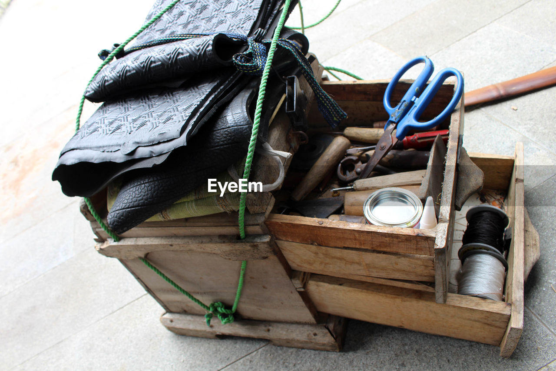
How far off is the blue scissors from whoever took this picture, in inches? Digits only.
26.9

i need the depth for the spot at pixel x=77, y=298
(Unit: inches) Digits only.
39.4

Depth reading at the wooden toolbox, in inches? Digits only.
25.0

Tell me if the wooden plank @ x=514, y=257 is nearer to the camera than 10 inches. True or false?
False.

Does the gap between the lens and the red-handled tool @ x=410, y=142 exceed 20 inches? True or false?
True.

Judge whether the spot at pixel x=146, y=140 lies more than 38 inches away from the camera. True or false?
False.

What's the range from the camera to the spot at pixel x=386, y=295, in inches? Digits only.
25.6

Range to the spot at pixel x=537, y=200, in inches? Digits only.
31.2

